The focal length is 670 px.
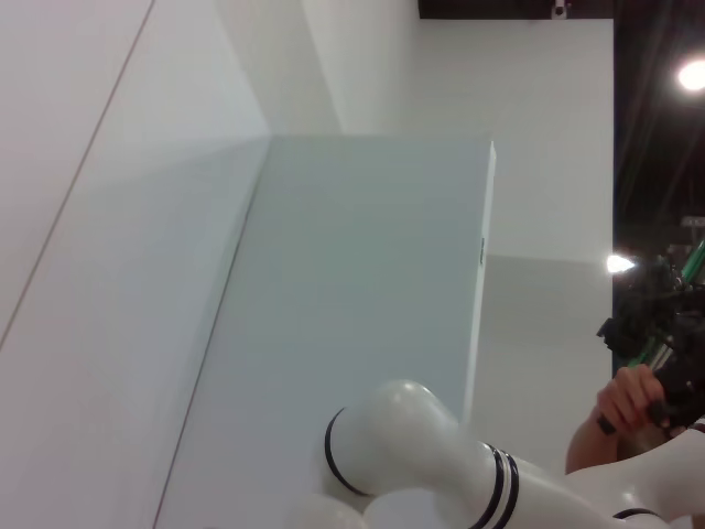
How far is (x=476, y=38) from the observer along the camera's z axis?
2.805 m

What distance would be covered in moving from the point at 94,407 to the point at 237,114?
1.757 ft

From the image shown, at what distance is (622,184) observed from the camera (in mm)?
4611

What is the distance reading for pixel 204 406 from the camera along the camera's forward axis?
976 mm

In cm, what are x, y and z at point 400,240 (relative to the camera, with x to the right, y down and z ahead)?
(8.7, -4.3, 106.3)

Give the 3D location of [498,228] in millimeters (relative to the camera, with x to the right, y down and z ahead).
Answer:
(542, -139, 2379)

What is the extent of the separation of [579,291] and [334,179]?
1341mm

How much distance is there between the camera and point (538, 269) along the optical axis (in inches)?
89.60

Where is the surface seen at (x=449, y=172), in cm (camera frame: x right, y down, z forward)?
(17.3, -15.8, 111.1)

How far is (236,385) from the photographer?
38.78 inches

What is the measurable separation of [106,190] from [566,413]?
1663 millimetres

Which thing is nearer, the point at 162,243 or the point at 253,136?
the point at 162,243

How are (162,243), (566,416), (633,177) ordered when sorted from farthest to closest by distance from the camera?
(633,177) > (566,416) > (162,243)

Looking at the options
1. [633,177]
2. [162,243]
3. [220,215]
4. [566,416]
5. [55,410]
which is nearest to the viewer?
[55,410]

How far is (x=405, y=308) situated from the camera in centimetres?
100.6

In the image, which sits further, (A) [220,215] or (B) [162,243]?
(A) [220,215]

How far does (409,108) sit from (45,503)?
2.248 metres

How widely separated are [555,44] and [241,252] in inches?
82.21

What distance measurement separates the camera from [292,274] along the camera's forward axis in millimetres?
1062

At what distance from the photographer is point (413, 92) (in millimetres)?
2735

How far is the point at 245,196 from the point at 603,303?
1454mm

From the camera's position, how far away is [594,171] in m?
2.381

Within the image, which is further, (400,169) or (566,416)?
(566,416)
